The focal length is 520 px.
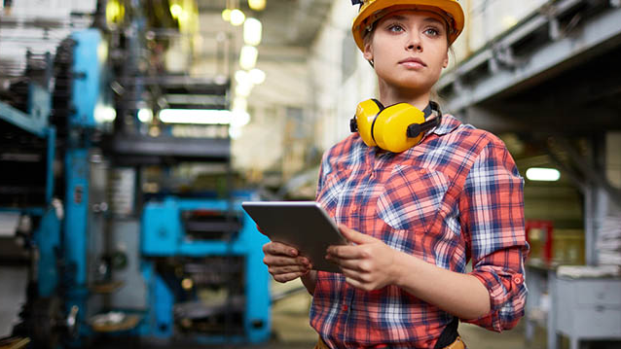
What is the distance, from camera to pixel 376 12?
1.38 m

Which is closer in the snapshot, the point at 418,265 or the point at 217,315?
the point at 418,265

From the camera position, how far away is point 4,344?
7.83 feet

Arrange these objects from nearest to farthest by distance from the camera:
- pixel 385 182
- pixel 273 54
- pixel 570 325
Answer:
pixel 385 182
pixel 570 325
pixel 273 54

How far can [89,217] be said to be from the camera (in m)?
5.40

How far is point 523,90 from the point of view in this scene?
608cm

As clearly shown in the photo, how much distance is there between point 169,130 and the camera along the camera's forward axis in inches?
394

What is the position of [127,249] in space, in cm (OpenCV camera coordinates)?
(-230, 94, 647)

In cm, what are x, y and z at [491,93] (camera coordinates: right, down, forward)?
(194, -87, 561)

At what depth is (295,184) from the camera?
39.7 ft

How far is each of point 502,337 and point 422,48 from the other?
21.5 feet

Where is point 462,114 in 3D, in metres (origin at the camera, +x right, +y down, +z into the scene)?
(1.93, -0.76, 6.58)

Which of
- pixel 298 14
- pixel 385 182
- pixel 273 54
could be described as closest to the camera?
pixel 385 182

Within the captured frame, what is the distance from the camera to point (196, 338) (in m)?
6.42

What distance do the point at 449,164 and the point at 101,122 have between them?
518cm

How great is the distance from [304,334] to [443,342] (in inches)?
240

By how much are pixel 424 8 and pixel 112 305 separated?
20.3ft

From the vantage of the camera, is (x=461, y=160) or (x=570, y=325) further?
(x=570, y=325)

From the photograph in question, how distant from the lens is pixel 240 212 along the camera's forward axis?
6.33m

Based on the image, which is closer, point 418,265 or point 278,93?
point 418,265

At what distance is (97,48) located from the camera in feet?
17.5

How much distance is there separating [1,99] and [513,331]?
683 centimetres

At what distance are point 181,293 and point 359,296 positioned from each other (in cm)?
616
